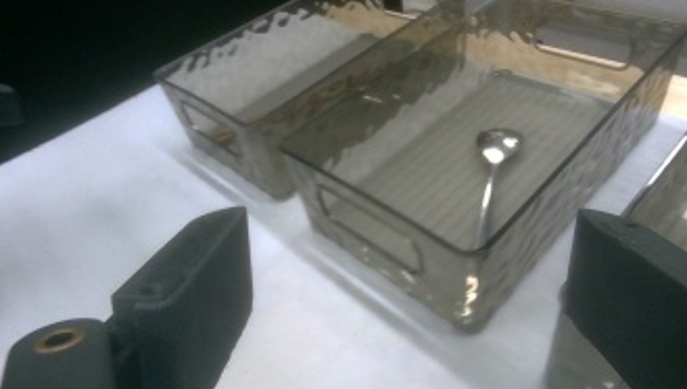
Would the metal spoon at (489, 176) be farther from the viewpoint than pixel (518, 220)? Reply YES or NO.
YES.
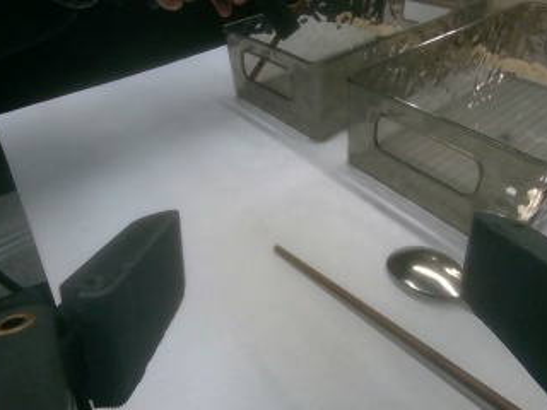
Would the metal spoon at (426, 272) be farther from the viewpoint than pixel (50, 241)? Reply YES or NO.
NO.
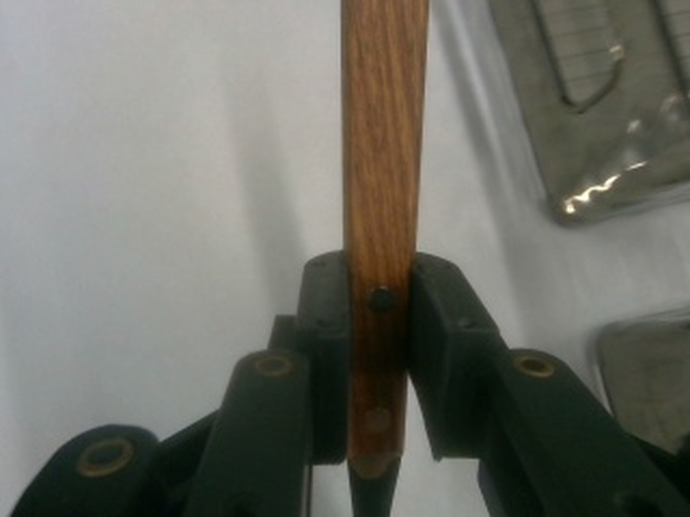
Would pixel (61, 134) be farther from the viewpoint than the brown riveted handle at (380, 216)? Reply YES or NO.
YES.
